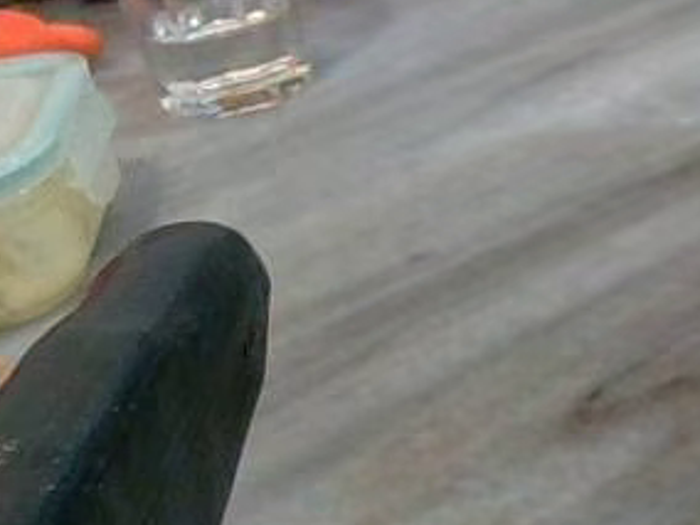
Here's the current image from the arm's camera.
> farther from camera: the spot at pixel [383, 501] or the spot at pixel [651, 60]?
spot at pixel [651, 60]
> Depth of the spot at pixel [380, 65] from the viewer? Give it in metres. Leave out the unit.
0.386
> The spot at pixel [580, 442] and the spot at pixel [390, 65]: distance? Give it in metres. Leave out the unit.
0.225
> What is the direct line distance between the spot at pixel [383, 501] and the spot at pixel [11, 523]? Give it in metres. Leave out the unit.
0.133
> Which is more close to camera, the spot at pixel [496, 343] or the spot at pixel [580, 442]?
spot at pixel [580, 442]
> Distance to the spot at pixel [390, 65] exceeds distance to the spot at pixel [11, 523] by how much? Give it in metres. Leave out the unit.
0.322
